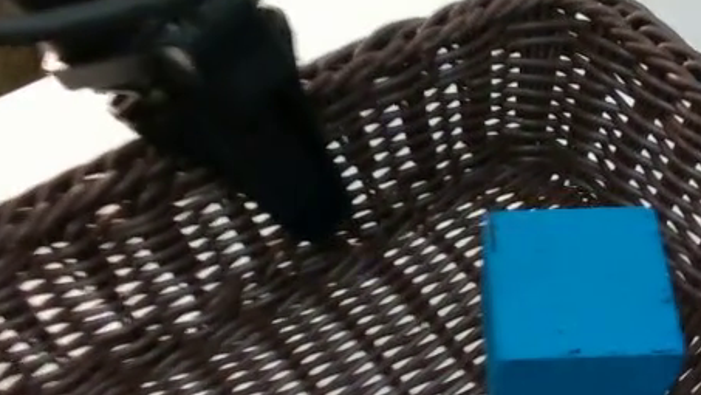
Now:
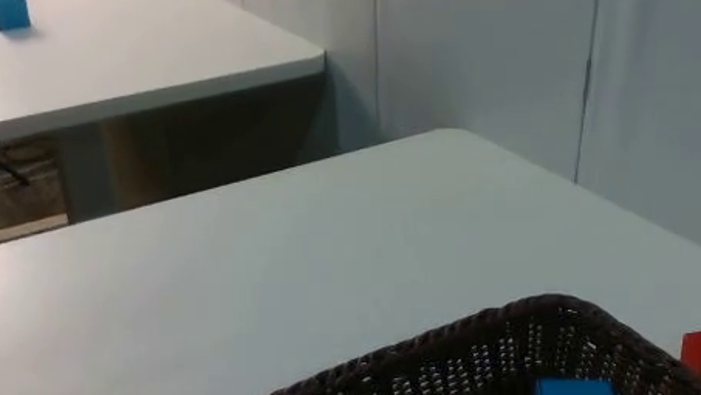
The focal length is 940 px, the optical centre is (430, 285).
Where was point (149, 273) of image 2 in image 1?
hidden
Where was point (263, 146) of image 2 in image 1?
out of view
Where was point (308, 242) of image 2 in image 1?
hidden
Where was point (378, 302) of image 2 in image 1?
hidden
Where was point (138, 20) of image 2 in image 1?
out of view
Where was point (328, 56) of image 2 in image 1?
out of view
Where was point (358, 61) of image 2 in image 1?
out of view
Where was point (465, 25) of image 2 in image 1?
out of view
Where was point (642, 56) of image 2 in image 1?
out of view
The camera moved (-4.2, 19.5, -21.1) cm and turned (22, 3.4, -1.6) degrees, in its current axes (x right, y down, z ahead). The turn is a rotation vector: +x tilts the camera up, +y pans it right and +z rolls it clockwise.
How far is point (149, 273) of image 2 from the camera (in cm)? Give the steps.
Match in image 1: hidden, so can't triangulate
Depth by eye ~ 85.1 cm
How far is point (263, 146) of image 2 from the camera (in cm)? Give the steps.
Match in image 1: out of view, so can't triangulate
Depth by eye ~ 163.0 cm
